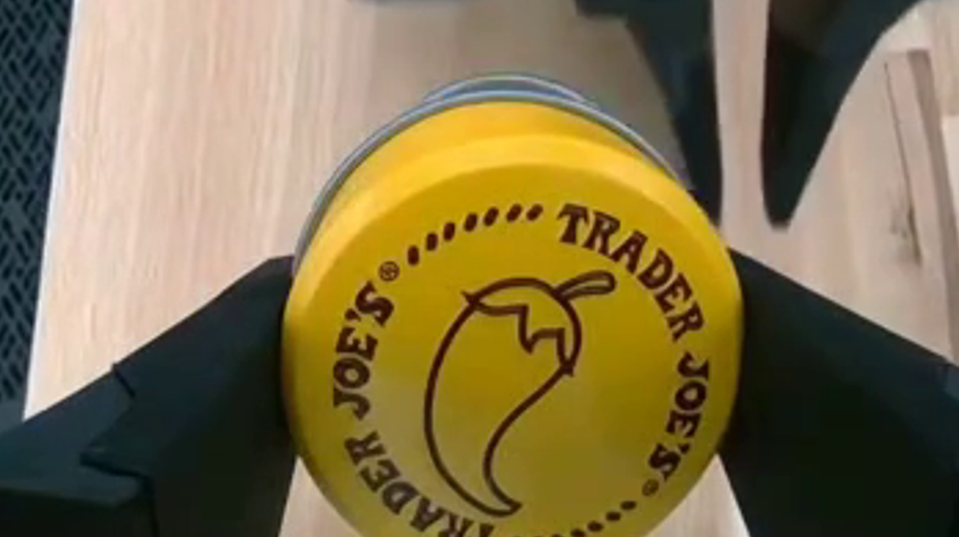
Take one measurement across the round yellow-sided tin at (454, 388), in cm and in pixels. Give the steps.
Physical span ≈ 4.6 cm
Opposite edges: (337, 506), (670, 173)
Apparent span = √((670 − 337)² + (506 − 173)²) = 471 px
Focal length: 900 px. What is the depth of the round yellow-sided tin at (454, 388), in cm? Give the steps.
Distance = focal length × physical span ÷ apparent span = 900 × 4.6 ÷ 471 = 8.8 cm
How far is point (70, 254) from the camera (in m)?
0.262
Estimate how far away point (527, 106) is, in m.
0.090
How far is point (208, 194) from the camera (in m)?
0.262
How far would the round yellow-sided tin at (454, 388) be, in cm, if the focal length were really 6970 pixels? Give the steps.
Distance = focal length × physical span ÷ apparent span = 6970 × 4.6 ÷ 471 = 68.1 cm
